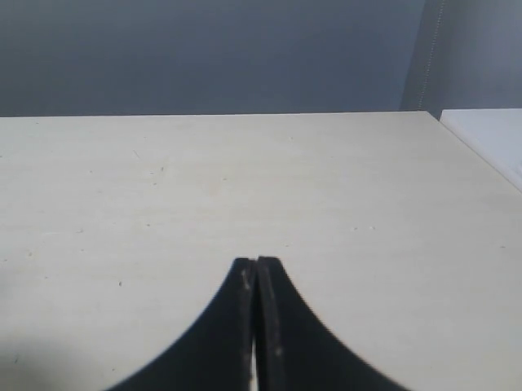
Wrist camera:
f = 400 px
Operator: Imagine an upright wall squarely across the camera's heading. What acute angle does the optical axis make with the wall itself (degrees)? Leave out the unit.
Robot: 56
